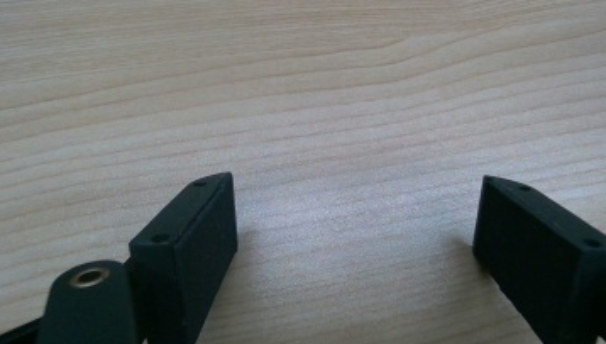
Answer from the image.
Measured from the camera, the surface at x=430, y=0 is 6.4 in away.
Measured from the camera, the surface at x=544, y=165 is 4.8 in away.
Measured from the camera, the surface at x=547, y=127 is 5.1 in away.
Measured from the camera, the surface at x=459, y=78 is 5.5 in away.
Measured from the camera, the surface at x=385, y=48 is 5.9 in away.
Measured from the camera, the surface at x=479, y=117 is 5.2 in away.
